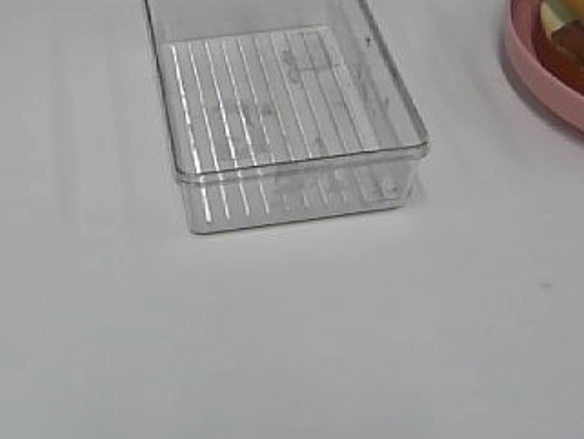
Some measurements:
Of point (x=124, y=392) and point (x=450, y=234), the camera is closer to point (x=124, y=392).
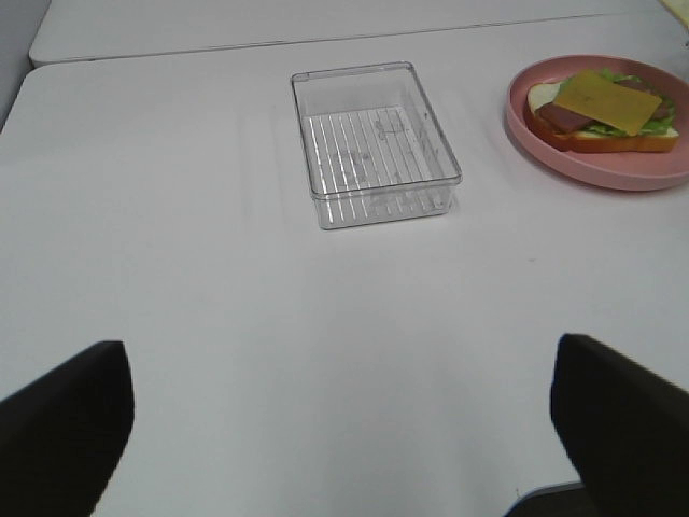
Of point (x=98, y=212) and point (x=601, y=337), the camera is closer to point (x=601, y=337).
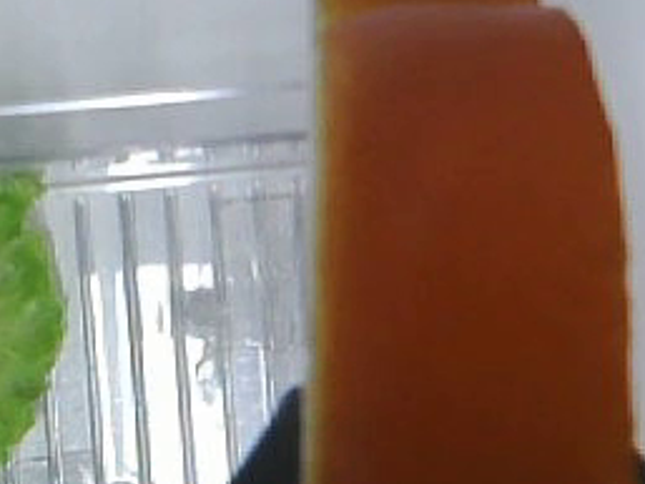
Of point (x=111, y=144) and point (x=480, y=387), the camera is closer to point (x=480, y=387).
